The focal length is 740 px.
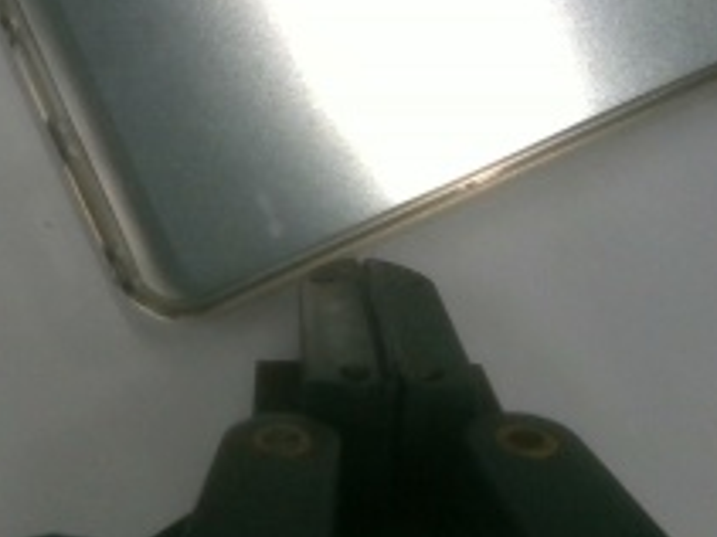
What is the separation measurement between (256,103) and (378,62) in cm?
2.0

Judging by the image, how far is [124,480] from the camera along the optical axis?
0.353 feet

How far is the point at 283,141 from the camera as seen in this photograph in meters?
0.112

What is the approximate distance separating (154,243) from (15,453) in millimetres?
38

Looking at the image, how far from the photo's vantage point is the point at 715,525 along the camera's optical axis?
0.389 ft

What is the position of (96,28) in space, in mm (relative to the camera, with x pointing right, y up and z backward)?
(-40, 36, -108)

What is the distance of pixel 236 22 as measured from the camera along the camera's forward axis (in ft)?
0.364

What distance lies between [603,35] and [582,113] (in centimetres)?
1.3

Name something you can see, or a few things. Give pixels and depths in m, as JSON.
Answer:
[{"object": "case", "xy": [389, 66], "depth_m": 0.114}]

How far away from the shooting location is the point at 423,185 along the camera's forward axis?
0.114 m

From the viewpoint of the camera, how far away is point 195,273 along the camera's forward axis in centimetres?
11.0

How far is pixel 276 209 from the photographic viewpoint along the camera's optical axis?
0.111 meters

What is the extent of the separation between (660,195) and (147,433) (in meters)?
0.087

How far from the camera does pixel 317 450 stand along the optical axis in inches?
2.65

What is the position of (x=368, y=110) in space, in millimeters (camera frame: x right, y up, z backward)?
(1, 24, -113)
